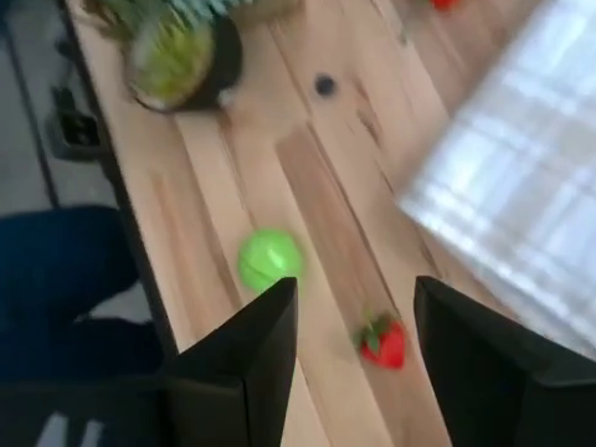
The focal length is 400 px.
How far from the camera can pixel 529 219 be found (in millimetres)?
219

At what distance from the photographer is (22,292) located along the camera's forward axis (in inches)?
21.31

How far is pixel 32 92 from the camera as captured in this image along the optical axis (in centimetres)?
167.7

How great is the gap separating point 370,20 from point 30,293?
0.536 meters

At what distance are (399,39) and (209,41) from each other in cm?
13.6

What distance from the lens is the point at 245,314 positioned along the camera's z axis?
0.082 meters

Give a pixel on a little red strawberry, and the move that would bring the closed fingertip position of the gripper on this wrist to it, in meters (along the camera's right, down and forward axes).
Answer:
(384, 344), offset (0.039, 0.060, 0.151)

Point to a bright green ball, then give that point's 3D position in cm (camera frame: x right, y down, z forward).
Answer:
(268,260), at (-2.1, 2.7, 29.6)

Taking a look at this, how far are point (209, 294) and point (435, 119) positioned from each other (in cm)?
24.7

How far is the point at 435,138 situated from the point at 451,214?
2.39 inches

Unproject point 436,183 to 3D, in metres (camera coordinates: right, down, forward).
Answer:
(0.085, -0.025, 0.241)

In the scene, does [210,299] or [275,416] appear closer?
[275,416]

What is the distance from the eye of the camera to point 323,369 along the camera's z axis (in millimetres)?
318

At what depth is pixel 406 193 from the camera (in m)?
0.255

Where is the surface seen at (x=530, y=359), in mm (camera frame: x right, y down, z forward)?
(36, 21, 60)

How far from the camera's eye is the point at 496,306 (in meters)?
0.252

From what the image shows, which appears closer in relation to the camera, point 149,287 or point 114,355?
point 149,287

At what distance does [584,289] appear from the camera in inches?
8.11

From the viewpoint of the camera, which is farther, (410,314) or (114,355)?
(114,355)
